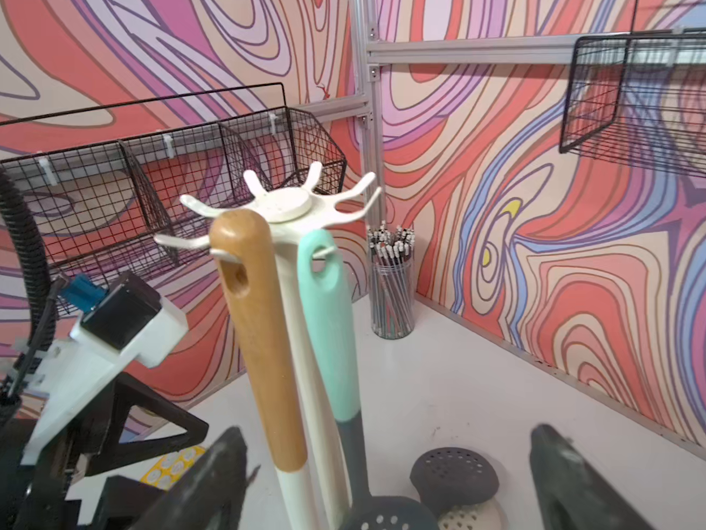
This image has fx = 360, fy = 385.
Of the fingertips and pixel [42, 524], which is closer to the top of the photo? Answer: the fingertips
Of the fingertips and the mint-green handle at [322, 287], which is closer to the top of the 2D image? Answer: the mint-green handle at [322, 287]
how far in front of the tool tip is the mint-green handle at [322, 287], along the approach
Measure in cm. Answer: 5.7 cm
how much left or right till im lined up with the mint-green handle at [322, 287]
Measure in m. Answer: 0.026 m left
